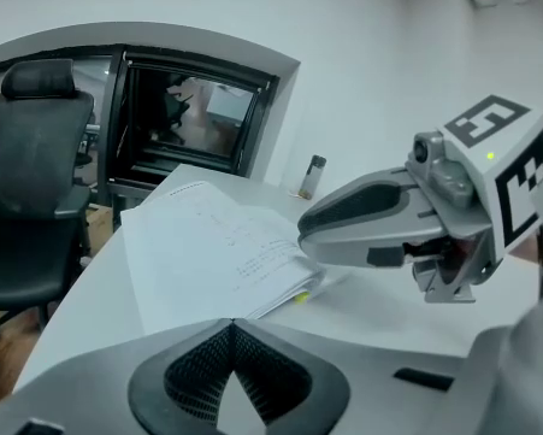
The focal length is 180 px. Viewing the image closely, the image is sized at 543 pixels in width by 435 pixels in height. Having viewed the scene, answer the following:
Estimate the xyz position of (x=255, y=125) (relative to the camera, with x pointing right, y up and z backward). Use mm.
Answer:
(-78, 550, -1042)

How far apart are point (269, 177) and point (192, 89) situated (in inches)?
50.19

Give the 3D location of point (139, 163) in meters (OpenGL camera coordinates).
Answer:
(-1.063, 0.477, -1.223)

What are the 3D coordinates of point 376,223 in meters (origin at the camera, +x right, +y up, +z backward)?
(0.070, -0.003, -0.117)

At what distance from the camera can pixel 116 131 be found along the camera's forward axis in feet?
2.656

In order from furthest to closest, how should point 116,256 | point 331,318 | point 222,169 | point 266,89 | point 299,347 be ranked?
point 222,169 > point 266,89 > point 331,318 > point 116,256 > point 299,347

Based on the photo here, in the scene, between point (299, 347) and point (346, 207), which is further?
point (346, 207)

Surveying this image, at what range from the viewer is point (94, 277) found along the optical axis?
0.113m

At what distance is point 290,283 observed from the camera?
16.7cm

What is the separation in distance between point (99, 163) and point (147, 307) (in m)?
1.228

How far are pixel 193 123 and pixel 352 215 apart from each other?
1.773m

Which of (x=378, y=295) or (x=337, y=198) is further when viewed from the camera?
(x=378, y=295)

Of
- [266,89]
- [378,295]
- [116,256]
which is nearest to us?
[116,256]

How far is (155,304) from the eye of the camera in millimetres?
125

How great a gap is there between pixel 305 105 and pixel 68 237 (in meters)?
1.161

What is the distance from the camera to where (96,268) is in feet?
0.403

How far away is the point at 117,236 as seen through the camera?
0.574ft

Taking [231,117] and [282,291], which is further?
[231,117]

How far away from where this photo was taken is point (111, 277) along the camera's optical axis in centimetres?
12.4

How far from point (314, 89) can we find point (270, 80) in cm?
31.6

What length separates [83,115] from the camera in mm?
441

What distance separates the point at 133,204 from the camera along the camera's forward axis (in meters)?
1.096

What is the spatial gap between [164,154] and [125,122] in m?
0.507
